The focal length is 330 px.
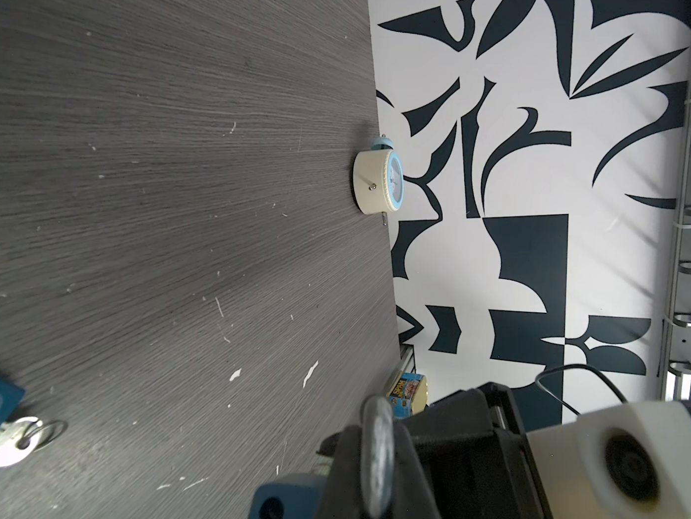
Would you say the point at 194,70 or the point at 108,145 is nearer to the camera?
the point at 108,145

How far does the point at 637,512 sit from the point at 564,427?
0.041 metres

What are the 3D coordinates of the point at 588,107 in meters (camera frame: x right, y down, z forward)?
(0.365, -0.212, 0.468)

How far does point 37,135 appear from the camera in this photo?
0.175 metres

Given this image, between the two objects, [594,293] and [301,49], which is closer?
[301,49]

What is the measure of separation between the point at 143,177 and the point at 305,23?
25.9 cm

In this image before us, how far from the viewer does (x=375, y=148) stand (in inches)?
19.00

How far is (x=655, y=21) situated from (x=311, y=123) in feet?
1.580

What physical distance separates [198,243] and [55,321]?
92 millimetres

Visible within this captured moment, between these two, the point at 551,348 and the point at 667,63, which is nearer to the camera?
the point at 667,63

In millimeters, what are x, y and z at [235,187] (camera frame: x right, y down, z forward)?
(-89, -56, 284)

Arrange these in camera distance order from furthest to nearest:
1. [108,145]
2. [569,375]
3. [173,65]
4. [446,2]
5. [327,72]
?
[569,375]
[446,2]
[327,72]
[173,65]
[108,145]

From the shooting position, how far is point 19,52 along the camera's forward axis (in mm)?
169

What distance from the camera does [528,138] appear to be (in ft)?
1.686

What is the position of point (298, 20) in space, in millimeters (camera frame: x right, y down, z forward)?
(-48, -238, 357)

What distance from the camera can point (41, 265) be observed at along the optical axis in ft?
0.579

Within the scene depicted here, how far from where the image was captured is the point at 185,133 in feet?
0.799

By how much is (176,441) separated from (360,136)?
406mm

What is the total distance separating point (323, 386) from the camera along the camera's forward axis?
1.329ft

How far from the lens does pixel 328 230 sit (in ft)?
1.350

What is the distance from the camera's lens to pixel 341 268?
0.444 m

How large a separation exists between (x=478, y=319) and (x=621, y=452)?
55.2 centimetres

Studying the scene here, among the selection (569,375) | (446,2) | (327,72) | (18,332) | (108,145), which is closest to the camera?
(18,332)
